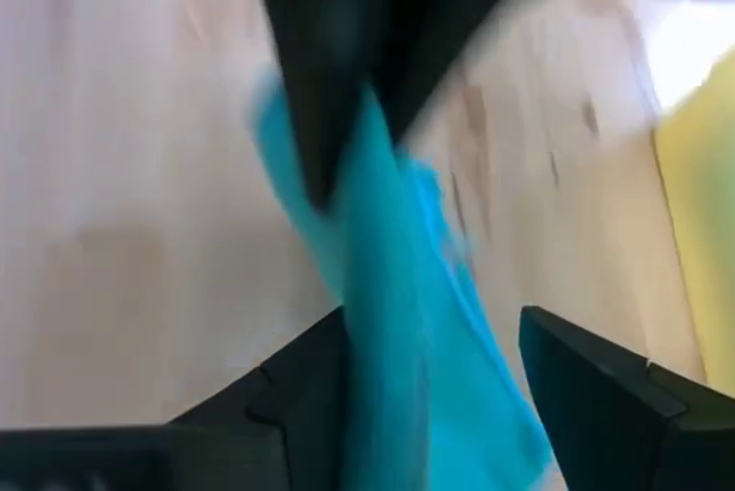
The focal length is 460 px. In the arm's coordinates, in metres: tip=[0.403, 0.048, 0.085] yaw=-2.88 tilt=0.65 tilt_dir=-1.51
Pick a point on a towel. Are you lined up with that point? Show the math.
Towel: at (397, 263)
Spot straight below the gripper: (398, 350)
Gap right in the image ≈ -0.016 m
Gap up in the image ≈ 0.009 m
Image right, in the arm's axes = (cos(yaw), sin(yaw)) = (cos(-2.88), sin(-2.88)) = (-0.966, -0.259)
Image up, in the arm's axes = (-sin(yaw), cos(yaw)) = (0.259, -0.966)
Move = gap right * image right + gap up * image up = -0.016 * (-0.966, -0.259) + 0.009 * (0.259, -0.966) = (0.018, -0.005) m
New position = tip + move = (0.403, 0.048) + (0.018, -0.005) = (0.421, 0.043) m
Length of the move = sqrt(0.018^2 + (-0.005)^2) = 0.019 m
Lined up (within 0.02 m)? 0.019 < 0.02, so yes
